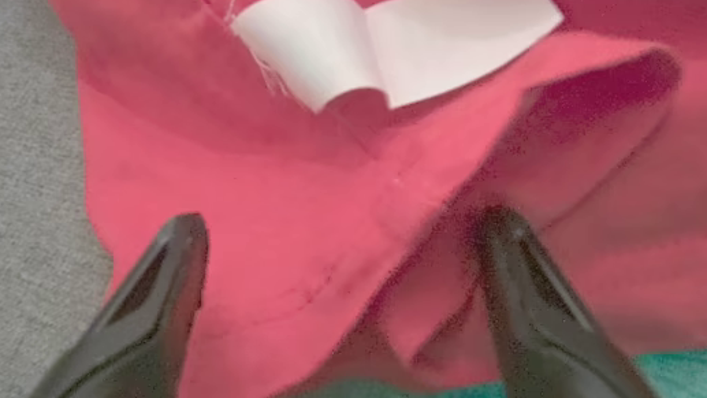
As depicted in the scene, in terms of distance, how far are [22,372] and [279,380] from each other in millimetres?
65

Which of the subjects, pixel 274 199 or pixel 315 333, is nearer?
pixel 315 333

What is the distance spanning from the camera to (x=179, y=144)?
14.5 centimetres

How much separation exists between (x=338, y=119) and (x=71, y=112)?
0.08 m

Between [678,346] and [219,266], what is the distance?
0.08m

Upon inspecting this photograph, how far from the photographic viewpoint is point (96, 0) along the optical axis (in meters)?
0.15

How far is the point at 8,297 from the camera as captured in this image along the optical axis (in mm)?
143

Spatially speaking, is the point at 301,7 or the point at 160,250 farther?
the point at 301,7

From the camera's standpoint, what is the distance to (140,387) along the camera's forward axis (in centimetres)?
8.0

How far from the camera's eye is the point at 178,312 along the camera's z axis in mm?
90

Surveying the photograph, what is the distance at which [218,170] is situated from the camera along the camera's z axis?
138mm

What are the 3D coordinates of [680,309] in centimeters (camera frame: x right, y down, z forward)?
(5.1, 1.7, 10.7)

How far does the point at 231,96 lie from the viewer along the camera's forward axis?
137 millimetres

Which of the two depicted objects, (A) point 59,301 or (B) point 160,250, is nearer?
(B) point 160,250

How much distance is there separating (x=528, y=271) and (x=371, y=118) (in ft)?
0.15

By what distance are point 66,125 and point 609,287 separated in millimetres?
129

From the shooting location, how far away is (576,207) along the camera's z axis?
11.3cm

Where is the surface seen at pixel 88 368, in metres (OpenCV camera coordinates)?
(-0.031, 0.020, 0.077)

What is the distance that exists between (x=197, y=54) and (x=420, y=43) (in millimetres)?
46

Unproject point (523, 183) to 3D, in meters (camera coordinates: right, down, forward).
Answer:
(0.028, -0.003, 0.113)

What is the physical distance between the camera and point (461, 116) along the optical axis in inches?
4.34
